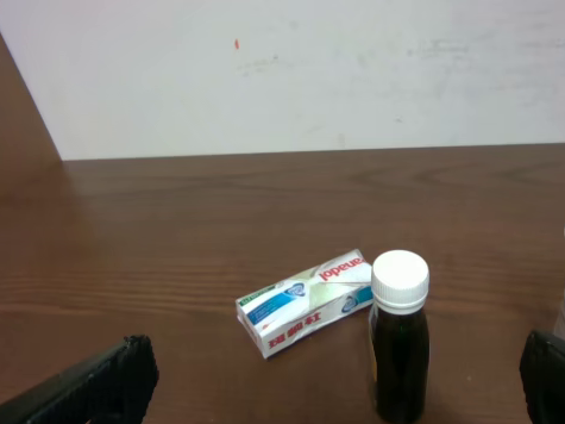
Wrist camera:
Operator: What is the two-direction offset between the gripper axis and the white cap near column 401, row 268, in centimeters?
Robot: right: 3.8 centimeters, down: 3.9 centimeters
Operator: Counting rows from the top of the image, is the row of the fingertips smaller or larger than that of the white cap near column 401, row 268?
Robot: larger
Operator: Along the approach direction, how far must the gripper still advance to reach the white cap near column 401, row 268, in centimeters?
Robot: 9.5 centimeters
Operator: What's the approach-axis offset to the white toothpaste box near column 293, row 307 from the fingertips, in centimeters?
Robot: 15.9 centimeters
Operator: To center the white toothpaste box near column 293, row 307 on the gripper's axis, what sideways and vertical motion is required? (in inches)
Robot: left: 1.0 inches, down: 4.6 inches
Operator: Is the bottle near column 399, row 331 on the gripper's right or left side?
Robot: right
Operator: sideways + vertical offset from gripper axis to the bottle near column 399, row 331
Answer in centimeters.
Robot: right: 3.7 centimeters, down: 7.0 centimeters
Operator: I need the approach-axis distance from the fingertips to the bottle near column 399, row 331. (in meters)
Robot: 0.082 meters
